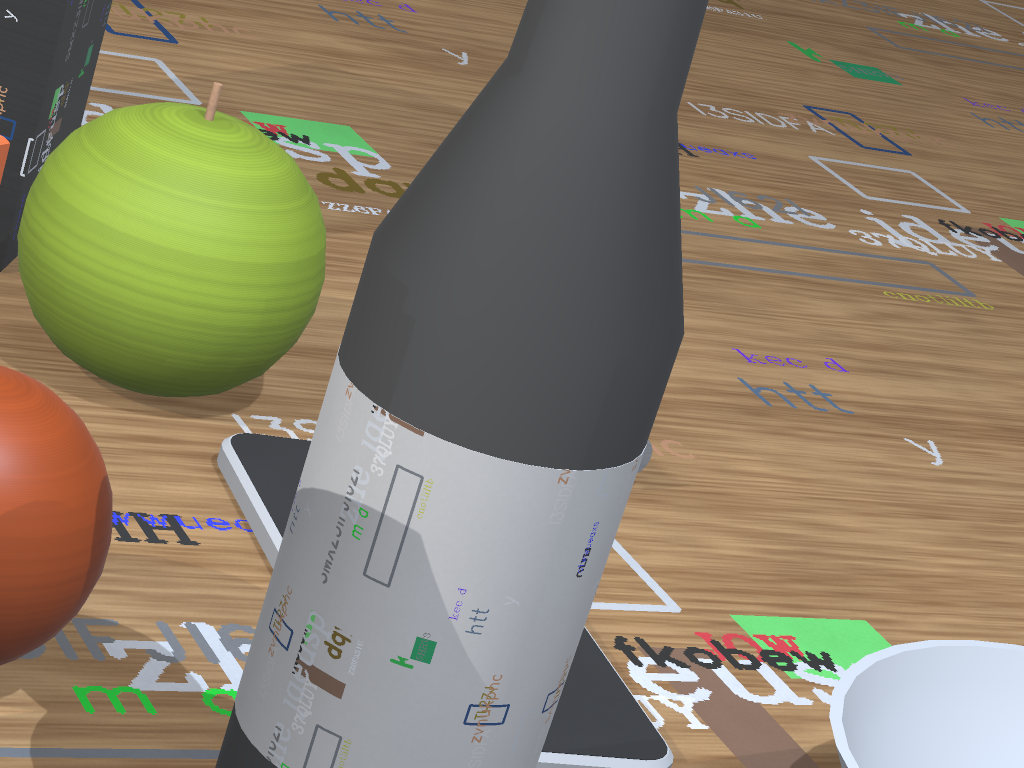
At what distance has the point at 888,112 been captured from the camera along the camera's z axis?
1.35 meters

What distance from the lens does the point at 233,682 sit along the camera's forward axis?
631 millimetres

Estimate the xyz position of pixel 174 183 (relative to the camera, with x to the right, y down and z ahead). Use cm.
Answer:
(-8.8, -5.2, 72.7)

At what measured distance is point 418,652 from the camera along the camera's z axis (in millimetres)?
504

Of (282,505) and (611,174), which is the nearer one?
(611,174)

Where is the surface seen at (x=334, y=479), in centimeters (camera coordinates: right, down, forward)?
(-3.2, 1.7, 50.6)

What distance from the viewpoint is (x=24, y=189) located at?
812mm

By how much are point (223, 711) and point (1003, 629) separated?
271 millimetres

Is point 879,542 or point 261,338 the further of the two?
point 879,542

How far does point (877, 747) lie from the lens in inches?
25.78

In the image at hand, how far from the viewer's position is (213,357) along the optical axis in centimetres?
73.9

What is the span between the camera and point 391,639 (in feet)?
1.65

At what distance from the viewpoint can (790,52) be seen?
141.5 centimetres

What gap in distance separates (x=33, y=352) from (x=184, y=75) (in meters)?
0.31

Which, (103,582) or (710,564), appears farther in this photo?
(710,564)

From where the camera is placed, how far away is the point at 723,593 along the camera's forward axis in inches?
29.90

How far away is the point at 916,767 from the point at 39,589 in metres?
0.22

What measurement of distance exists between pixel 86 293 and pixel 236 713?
221mm

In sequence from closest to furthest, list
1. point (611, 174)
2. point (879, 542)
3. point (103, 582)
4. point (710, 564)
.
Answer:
point (611, 174) < point (103, 582) < point (710, 564) < point (879, 542)

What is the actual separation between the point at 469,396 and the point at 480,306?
1.6cm

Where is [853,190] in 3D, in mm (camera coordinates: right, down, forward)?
(147, -83, 1198)

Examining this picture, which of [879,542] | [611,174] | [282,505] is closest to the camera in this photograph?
[611,174]

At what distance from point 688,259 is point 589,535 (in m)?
0.54
